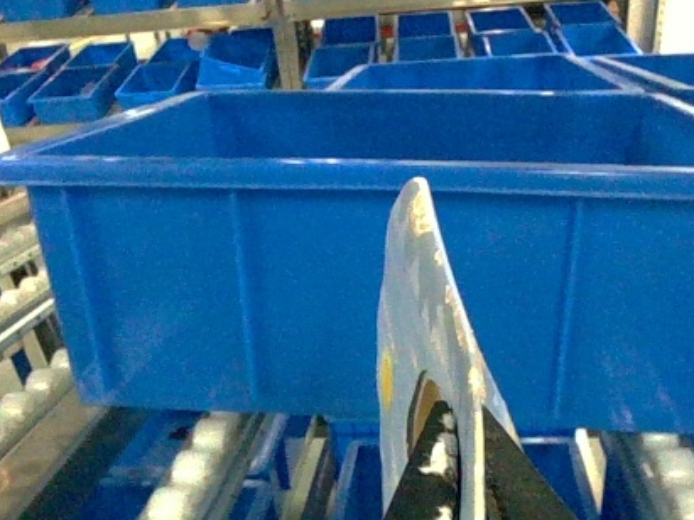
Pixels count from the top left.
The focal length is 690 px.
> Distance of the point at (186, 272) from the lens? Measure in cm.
About 41.8 cm
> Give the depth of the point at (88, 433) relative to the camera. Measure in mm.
About 489 mm
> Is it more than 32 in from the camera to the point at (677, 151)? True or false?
False
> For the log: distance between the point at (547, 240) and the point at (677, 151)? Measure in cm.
About 25.3 cm
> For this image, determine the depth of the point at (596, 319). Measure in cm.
About 37.9 cm
